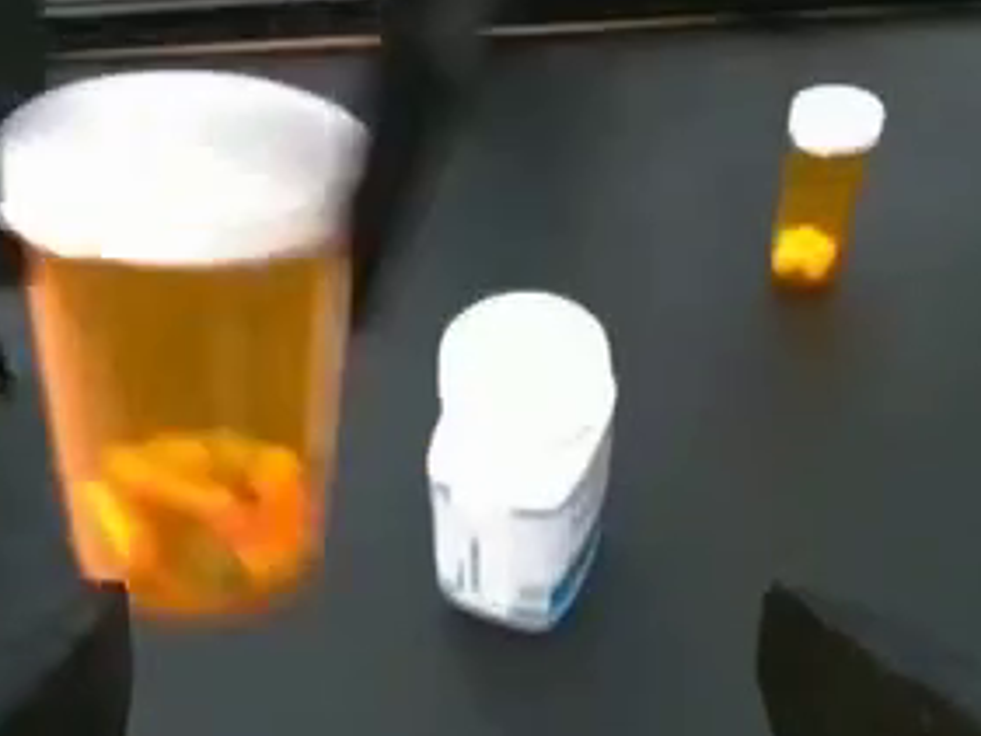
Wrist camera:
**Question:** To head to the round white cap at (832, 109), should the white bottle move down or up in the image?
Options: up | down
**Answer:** up

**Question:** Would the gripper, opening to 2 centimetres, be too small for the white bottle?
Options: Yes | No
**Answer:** Yes

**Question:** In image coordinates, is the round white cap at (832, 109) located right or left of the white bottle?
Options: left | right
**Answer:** right

